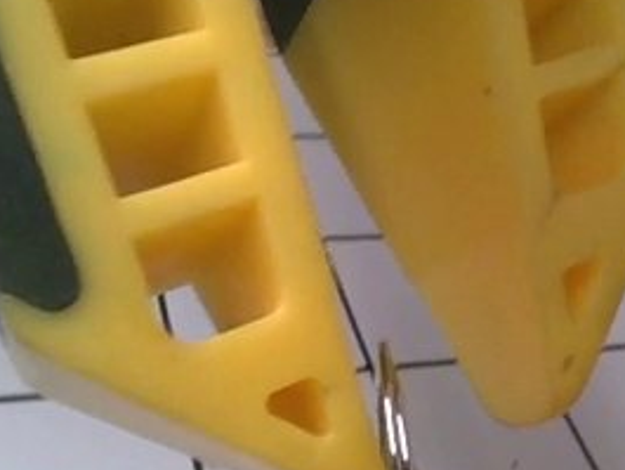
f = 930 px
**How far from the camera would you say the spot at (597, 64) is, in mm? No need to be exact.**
approximately 90 mm

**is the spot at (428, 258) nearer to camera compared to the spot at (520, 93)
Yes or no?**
no

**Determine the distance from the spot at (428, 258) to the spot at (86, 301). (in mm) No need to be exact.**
approximately 46 mm

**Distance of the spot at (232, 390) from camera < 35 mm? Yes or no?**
no

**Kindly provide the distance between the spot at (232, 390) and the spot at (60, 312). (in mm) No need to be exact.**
approximately 16 mm

